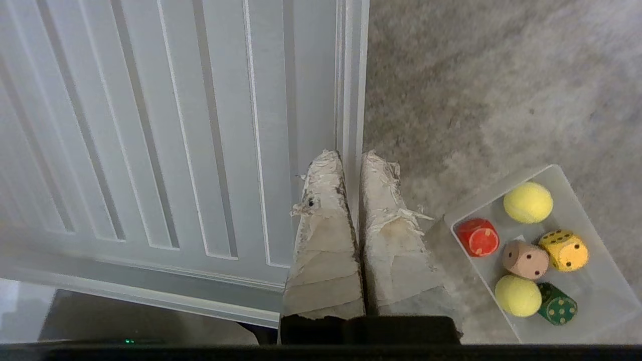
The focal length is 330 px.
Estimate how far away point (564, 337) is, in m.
0.514
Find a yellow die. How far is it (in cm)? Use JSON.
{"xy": [567, 249], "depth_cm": 49.4}
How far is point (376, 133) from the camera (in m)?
0.537
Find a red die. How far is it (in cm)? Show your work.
Pixel: (475, 231)
Edge pixels: (463, 244), (494, 229)
Span in the image = sqrt((494 - 463)^2 + (244 - 229)^2) = 34 px
Physical span: about 5.2 cm
Distance from the camera = focal length * physical span / span in the image = 330 * 5.2 / 34 = 50.5 cm
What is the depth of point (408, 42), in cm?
51.6
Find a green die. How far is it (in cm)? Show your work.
Pixel: (558, 310)
Edge pixels: (544, 317), (562, 292)
Span in the image = sqrt((562 - 544)^2 + (317 - 292)^2) = 31 px
Physical span: about 4.9 cm
Distance from the camera = focal length * physical span / span in the image = 330 * 4.9 / 31 = 52.2 cm
